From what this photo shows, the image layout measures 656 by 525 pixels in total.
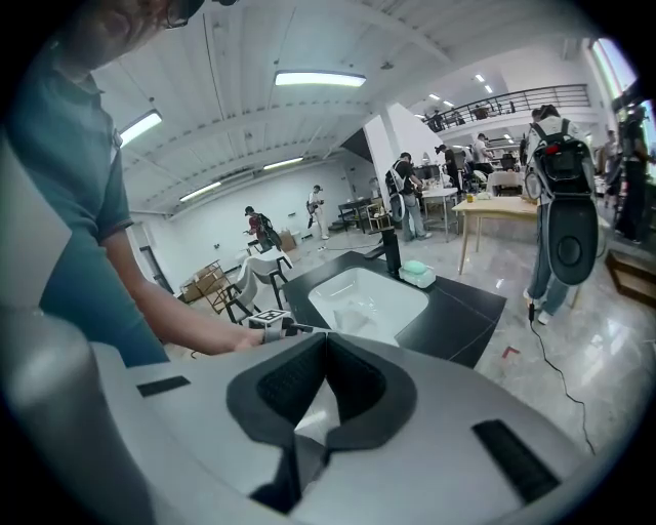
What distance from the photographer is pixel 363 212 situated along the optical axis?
3919mm

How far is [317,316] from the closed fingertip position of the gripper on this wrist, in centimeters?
43.0

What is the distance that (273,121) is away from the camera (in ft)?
6.690

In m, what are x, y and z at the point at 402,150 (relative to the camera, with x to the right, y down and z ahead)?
(1.430, -2.121, 2.431)

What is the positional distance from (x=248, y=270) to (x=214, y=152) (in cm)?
288.7

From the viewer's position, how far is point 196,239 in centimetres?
419.0

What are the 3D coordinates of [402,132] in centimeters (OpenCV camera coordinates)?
(150.8, -259.1, 242.3)

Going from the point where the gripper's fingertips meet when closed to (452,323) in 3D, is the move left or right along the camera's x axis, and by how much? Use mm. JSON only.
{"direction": "right", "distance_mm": 312}

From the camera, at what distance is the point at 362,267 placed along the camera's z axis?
0.751 m

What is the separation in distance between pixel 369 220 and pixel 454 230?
1.904 metres

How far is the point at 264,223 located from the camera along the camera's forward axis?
124.06 inches

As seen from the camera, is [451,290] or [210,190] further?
[210,190]

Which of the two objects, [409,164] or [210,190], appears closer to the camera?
[409,164]

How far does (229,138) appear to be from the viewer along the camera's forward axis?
2.117 m

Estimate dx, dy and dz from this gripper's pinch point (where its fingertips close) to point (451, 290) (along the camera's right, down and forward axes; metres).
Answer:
(0.383, 0.040, 0.286)

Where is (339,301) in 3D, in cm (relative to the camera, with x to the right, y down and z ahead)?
(5.3, 18.9, 68.1)

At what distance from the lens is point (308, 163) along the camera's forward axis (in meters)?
4.577

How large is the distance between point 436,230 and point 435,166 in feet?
6.242

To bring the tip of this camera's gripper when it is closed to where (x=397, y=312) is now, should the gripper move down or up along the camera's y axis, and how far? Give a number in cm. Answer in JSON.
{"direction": "down", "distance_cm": 12.4}

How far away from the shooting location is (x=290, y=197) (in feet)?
15.850

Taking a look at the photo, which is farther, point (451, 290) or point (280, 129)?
point (280, 129)

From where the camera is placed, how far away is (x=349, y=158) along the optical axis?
478.4 centimetres

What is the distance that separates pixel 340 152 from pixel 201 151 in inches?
167.51

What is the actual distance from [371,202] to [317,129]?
2267mm

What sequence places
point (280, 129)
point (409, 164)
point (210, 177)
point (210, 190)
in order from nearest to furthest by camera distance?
point (409, 164) → point (280, 129) → point (210, 177) → point (210, 190)

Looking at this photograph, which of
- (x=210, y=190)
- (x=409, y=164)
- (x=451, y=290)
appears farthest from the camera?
(x=210, y=190)

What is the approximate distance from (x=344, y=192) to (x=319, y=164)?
1298mm
